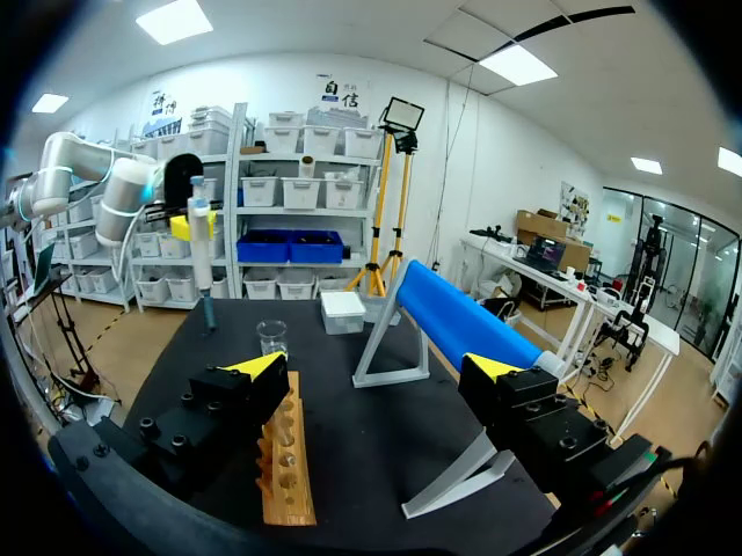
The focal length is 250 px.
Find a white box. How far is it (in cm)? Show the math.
Location: (343, 312)
Edge pixels: (321, 313), (364, 313)
Size in pixels = 364 − 321 = 43 px
Actual size ≈ 11.0 cm
Distance from the camera = focal length × actual size ÷ size in pixels = 250 × 11.0 ÷ 43 = 64.0 cm
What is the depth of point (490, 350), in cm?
19.8
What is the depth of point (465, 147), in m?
2.44
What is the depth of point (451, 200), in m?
2.61
